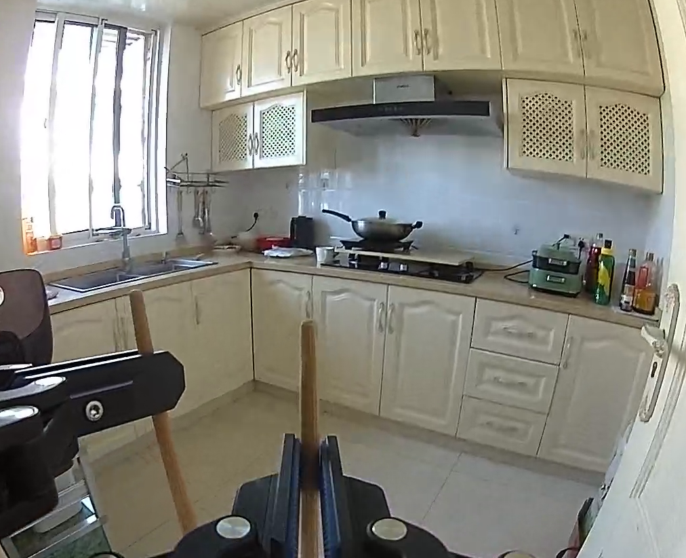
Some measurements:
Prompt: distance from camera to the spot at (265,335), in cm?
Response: 227.7 centimetres

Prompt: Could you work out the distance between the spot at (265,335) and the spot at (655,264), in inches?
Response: 78.6 inches

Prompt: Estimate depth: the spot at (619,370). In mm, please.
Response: 1397 millimetres

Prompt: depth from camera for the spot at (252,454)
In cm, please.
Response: 172.8 centimetres

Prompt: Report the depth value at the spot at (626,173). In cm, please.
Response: 150.3 centimetres

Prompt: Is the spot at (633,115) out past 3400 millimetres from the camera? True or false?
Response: false

